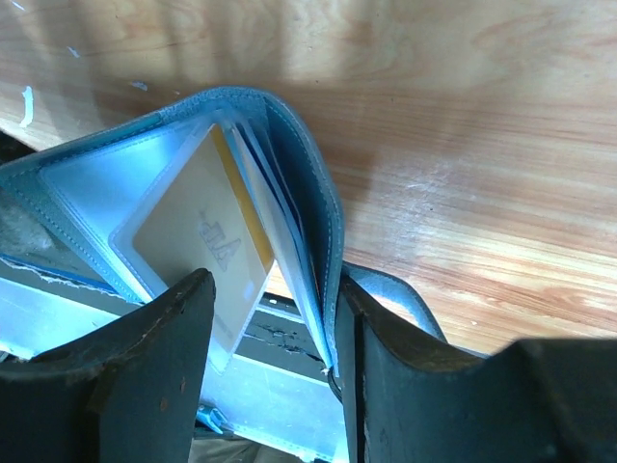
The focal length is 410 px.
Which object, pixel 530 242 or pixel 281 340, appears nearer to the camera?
pixel 530 242

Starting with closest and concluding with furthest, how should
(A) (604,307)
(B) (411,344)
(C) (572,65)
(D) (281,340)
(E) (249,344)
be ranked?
1. (B) (411,344)
2. (C) (572,65)
3. (A) (604,307)
4. (D) (281,340)
5. (E) (249,344)

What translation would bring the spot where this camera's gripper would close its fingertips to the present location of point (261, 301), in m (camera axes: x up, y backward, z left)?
(-0.029, -0.122, 0.017)

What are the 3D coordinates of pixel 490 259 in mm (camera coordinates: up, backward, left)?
(-12, -175, -75)

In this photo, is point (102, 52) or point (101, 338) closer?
point (101, 338)

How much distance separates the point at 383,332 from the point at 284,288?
6.40 inches

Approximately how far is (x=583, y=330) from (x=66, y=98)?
0.827ft

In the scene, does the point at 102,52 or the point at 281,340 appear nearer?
the point at 102,52

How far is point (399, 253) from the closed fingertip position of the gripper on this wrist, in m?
0.068

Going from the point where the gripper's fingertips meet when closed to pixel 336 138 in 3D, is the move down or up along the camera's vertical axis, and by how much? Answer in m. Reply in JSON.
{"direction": "up", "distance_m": 0.050}

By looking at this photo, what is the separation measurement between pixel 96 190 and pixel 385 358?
124 mm

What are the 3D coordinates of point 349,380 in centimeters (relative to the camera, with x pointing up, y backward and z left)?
(-3.7, -10.3, -1.0)

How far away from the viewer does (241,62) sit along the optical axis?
13.2 cm

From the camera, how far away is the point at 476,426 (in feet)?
0.137

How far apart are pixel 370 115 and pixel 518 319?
134 mm

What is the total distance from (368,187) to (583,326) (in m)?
0.123

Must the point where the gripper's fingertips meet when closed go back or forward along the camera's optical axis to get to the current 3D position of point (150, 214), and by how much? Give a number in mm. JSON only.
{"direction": "back", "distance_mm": 28}

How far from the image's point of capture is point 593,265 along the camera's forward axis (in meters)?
0.161

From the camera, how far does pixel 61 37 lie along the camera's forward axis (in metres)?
0.143

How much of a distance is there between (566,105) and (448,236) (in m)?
0.068

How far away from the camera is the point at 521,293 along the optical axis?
18.7cm

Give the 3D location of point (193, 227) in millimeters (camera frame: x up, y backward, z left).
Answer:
(1, -136, 38)

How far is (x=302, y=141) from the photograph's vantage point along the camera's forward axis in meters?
0.130

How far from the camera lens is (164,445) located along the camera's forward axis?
9.1cm

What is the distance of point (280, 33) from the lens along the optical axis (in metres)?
0.121

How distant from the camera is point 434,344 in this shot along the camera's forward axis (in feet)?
0.267

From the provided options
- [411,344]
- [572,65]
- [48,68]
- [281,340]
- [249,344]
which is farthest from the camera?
[249,344]
